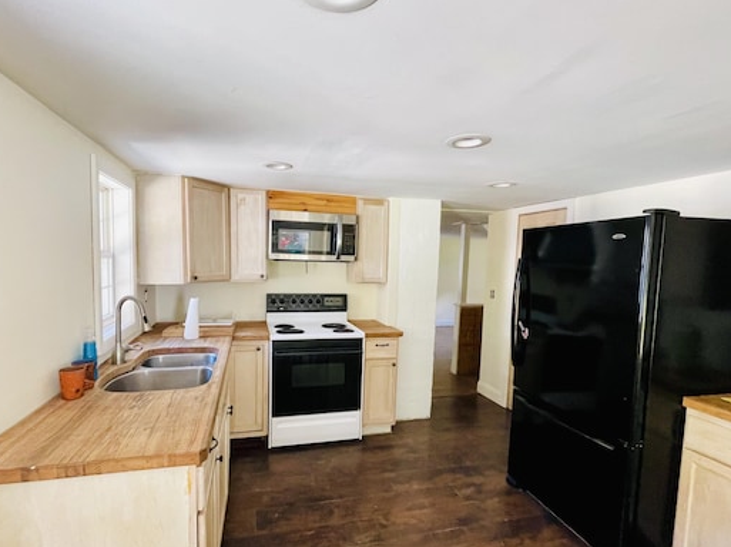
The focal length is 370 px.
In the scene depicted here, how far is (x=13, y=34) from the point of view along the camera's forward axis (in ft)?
3.17

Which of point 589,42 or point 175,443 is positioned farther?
point 175,443

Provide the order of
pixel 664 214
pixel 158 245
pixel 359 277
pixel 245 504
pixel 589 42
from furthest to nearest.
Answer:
pixel 359 277
pixel 158 245
pixel 245 504
pixel 664 214
pixel 589 42

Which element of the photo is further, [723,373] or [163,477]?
[723,373]

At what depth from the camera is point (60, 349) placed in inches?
61.3

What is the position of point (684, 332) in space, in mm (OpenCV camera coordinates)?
(1524, 291, 1867)

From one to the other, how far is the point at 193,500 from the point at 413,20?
153 centimetres

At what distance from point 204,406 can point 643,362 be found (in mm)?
2005

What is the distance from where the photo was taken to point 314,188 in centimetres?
311

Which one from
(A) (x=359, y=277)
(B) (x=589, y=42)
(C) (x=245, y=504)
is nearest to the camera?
(B) (x=589, y=42)

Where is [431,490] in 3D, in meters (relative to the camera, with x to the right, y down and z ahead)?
(0.44, 1.48, 2.48)

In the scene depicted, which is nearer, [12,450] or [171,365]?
[12,450]

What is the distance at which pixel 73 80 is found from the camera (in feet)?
4.02

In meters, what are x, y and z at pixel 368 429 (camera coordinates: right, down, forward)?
(0.01, 1.40, 3.26)

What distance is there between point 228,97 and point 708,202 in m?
2.84

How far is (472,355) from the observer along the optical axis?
526 cm

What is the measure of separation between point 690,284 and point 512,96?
1344 millimetres

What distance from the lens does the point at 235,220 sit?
123 inches

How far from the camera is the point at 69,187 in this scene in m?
1.64

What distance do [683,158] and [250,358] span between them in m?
3.00

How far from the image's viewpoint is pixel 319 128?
1676 mm

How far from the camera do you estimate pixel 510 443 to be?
2.61 metres

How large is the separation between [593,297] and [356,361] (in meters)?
1.76
